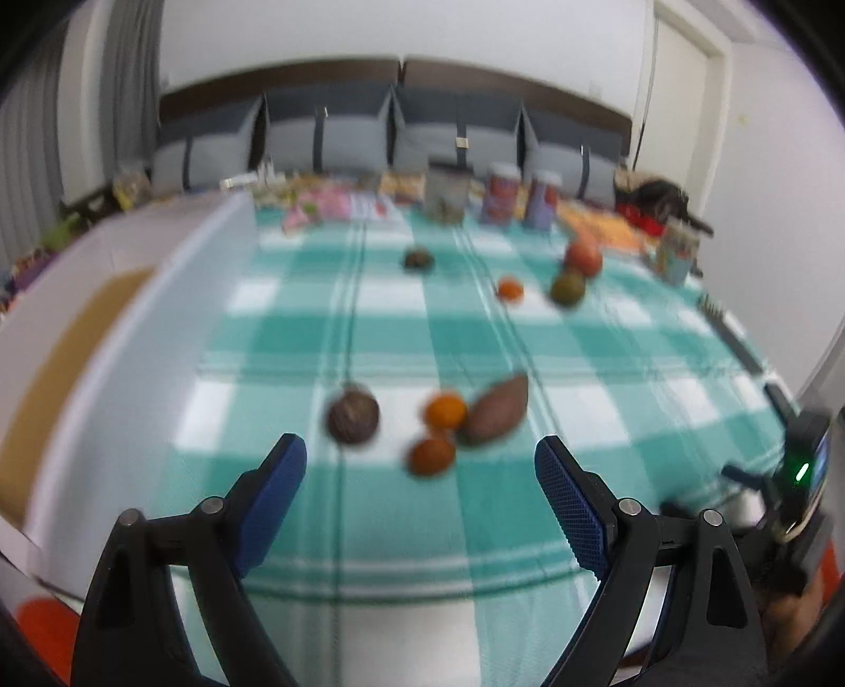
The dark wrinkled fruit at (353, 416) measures 4.0 cm across.
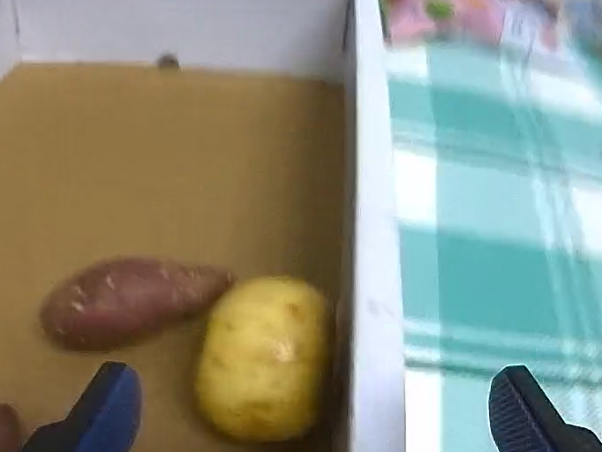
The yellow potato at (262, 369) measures 4.6 cm across.
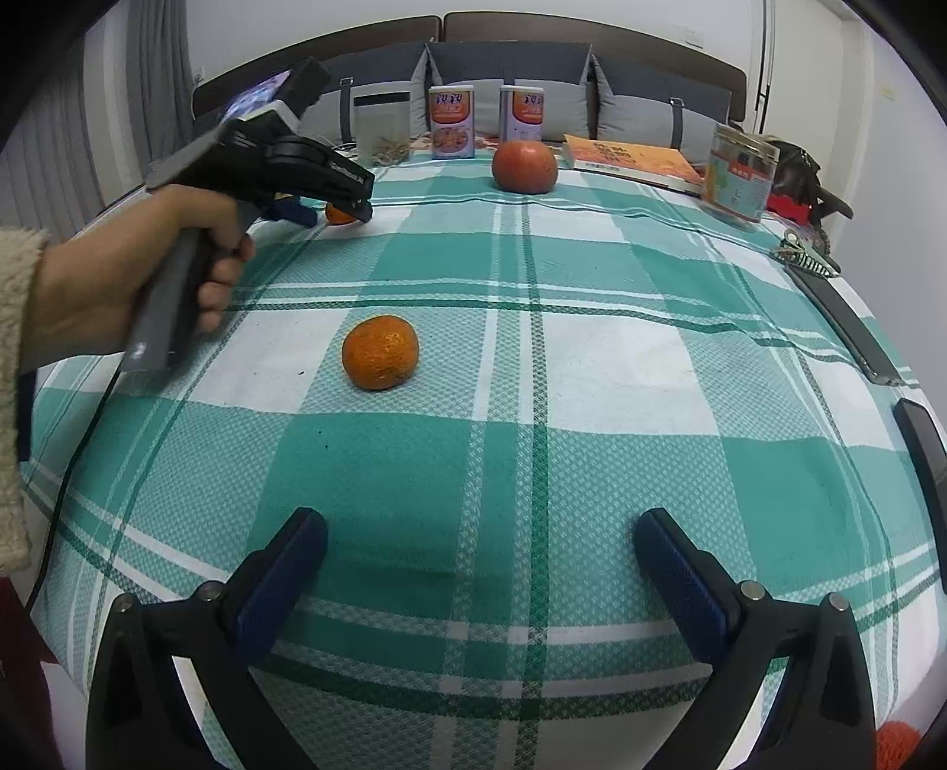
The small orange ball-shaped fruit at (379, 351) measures 3.1 cm across.
